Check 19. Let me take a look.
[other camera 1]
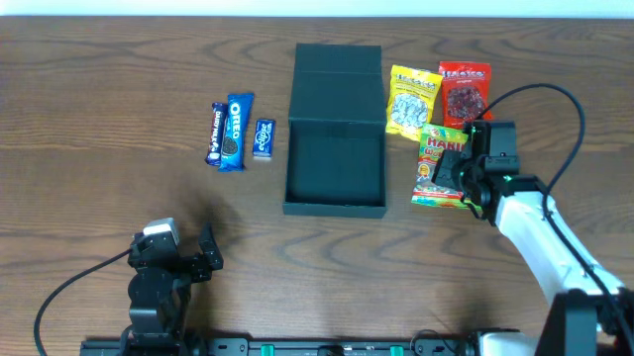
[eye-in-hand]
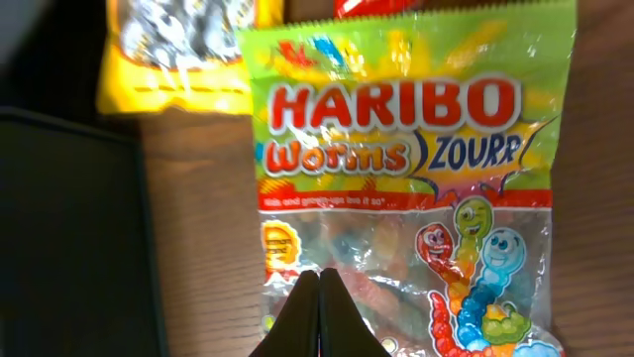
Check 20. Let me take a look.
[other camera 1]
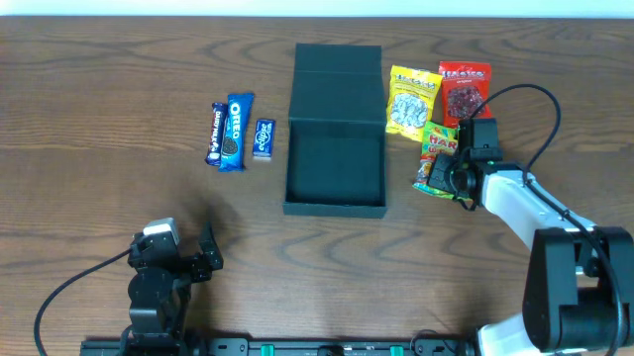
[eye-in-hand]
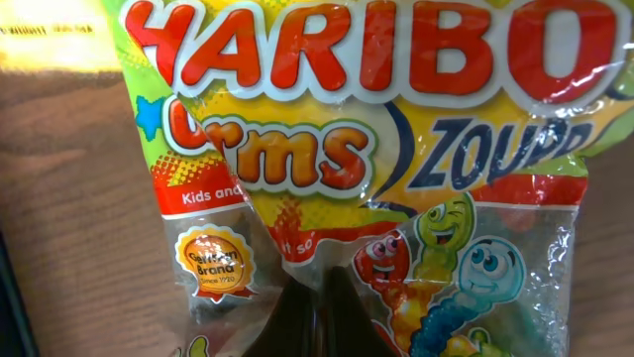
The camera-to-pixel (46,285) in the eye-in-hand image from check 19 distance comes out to 13.2 cm.
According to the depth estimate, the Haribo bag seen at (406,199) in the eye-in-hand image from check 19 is 14.2 cm from the camera.
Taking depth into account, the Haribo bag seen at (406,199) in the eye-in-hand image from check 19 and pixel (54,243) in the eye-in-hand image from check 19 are 15.5 cm apart.
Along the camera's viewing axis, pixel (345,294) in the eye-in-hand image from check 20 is 7.3 cm out.
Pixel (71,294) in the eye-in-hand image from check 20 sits 12.4 cm from the camera.
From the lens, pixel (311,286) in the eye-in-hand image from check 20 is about 8.1 cm away.
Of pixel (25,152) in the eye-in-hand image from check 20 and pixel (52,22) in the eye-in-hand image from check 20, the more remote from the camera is pixel (25,152) in the eye-in-hand image from check 20.
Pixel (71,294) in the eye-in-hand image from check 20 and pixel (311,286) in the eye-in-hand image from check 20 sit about 10.5 cm from each other.
